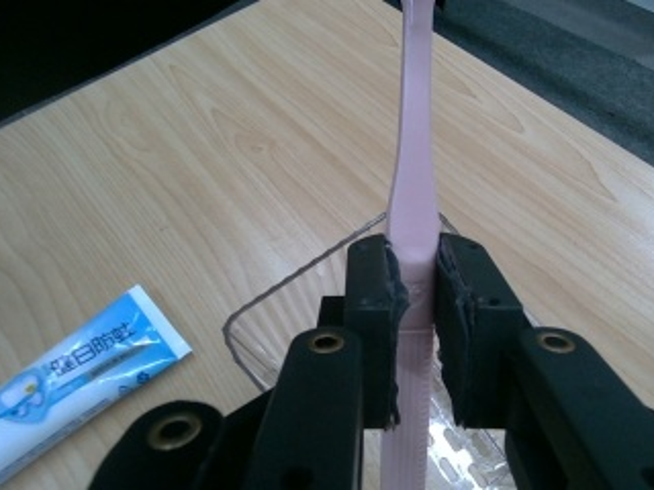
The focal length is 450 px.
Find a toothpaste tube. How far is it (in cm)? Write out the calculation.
Pixel: (125, 346)
Edges: (28, 367), (74, 429)
Size in pixels = sqrt((74 - 28)^2 + (429 - 367)^2) = 77 px
Actual size ≈ 4.2 cm
Distance = focal length * actual size / size in pixels = 450 * 4.2 / 77 = 24.5 cm
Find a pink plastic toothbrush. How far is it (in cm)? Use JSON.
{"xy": [411, 213], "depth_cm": 9.3}
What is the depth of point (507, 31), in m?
1.365
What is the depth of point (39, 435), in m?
0.221
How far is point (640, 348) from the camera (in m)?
0.254
